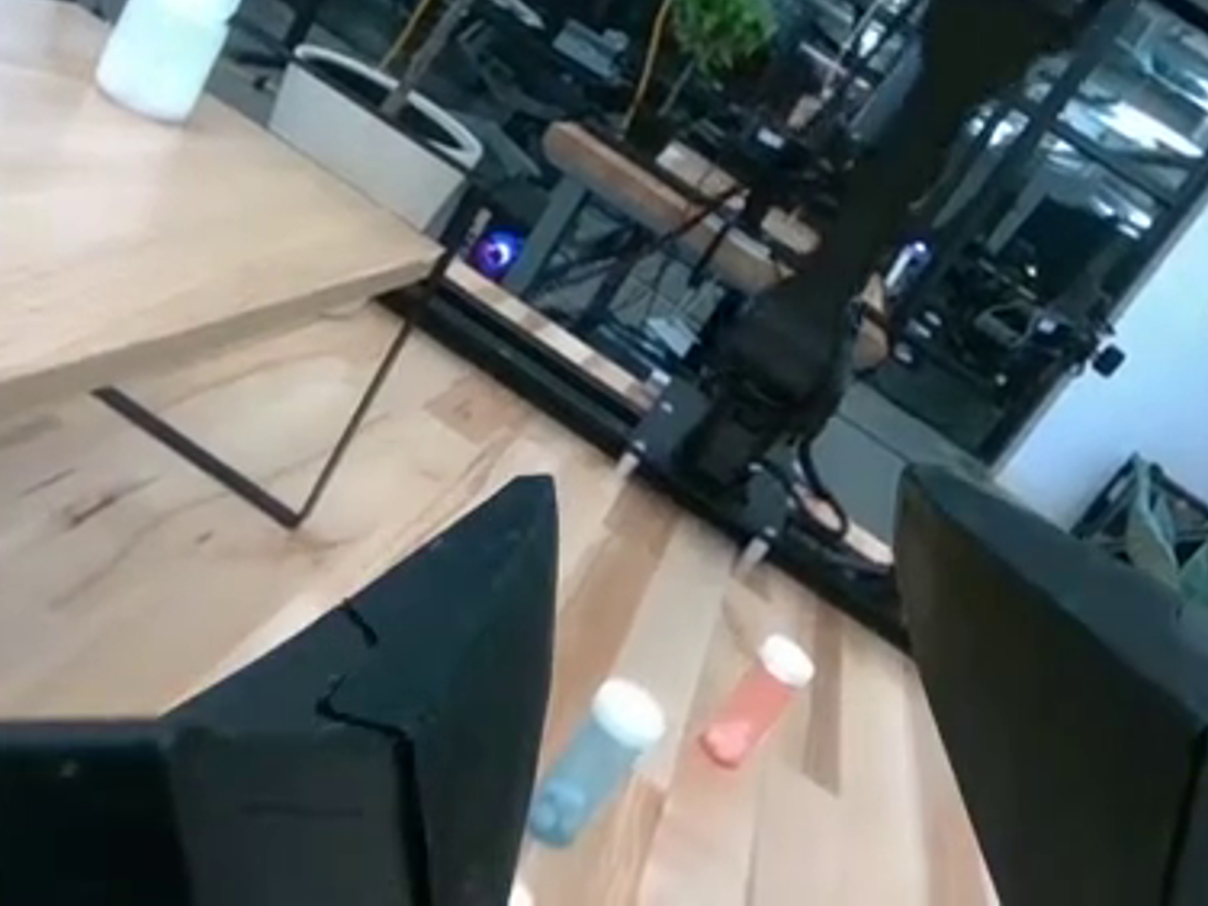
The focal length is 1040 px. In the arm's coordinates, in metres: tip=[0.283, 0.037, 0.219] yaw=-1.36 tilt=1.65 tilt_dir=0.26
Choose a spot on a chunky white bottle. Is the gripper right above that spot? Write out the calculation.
Chunky white bottle: pixel (165, 40)
Spot straight below the gripper: below the picture
Offset right in the picture ≈ -0.176 m
Offset up in the picture ≈ 0.277 m
Picture right, in the arm's axes = (cos(yaw), sin(yaw)) = (cos(-1.36), sin(-1.36)) = (0.209, -0.978)
Picture up, in the arm's axes = (-sin(yaw), cos(yaw)) = (0.978, 0.209)
Move = offset right * picture right + offset up * picture up = -0.176 * (0.209, -0.978) + 0.277 * (0.978, 0.209) = (0.234, 0.230) m
Goal = tip + move = (0.283, 0.037) + (0.234, 0.230) = (0.517, 0.267) m
Length of the move = sqrt(0.234^2 + 0.230^2) = 0.328 m
Lined up (within 0.02 m)? 0.328 >= 0.02, so no
